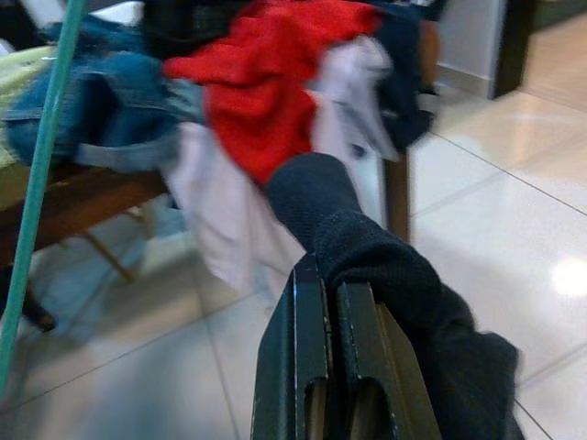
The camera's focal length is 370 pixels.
**Which object has the greater depth, point column 417, row 279 or point column 184, row 168?**
point column 184, row 168

**What is the true 3D distance from point column 184, row 168 to point column 293, row 327? A rough figure will do.**
43 cm

**Find the distance between point column 341, row 423 and the camera. A rough figure will do.**
7 cm

**Work out how far point column 304, row 48 is from the camera's viewpoint. A rough figure will do.**
46 cm

**I want to know how far point column 155, row 101 is from point column 417, row 279. A rough figure will do.**
44 cm

**I want to know how far point column 293, row 327 is from the camera. A rough figure will do.**
7 cm

**Tell me the distance from the viewpoint to point column 314, row 339. A rough figure will do.**
7 cm

